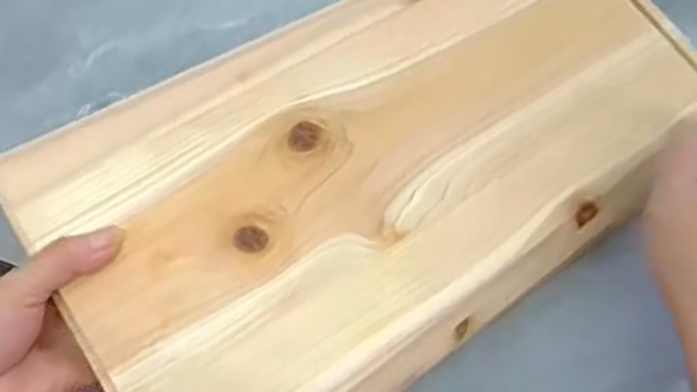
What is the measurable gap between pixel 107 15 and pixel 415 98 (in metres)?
0.249

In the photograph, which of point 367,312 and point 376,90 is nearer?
point 367,312

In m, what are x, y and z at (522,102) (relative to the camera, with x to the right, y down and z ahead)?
(0.109, -0.059, 0.482)

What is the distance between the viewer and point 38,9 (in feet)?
1.778

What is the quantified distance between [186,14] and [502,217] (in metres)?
0.282

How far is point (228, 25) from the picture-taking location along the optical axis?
0.552 meters

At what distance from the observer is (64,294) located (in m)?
0.388

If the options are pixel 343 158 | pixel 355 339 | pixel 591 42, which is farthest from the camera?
pixel 591 42

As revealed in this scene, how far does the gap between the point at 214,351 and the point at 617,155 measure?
0.275m

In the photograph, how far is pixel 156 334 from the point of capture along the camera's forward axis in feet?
1.274

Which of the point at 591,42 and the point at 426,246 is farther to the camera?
the point at 591,42

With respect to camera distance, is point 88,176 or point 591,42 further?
point 591,42

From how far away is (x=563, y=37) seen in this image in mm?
502

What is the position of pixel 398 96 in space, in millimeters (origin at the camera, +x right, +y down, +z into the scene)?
(30, -62, 470)

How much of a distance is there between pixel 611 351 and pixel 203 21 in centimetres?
36.8

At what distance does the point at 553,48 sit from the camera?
0.498 m

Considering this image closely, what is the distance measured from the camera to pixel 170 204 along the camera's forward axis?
41.5 cm

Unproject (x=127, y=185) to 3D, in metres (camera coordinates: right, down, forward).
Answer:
(-0.129, -0.006, 0.417)

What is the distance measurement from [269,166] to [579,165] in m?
0.191

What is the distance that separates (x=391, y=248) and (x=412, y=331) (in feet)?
0.163

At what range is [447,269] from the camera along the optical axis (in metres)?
0.429

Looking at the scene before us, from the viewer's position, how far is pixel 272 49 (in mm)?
472

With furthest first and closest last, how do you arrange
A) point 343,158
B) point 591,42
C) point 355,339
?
point 591,42
point 343,158
point 355,339
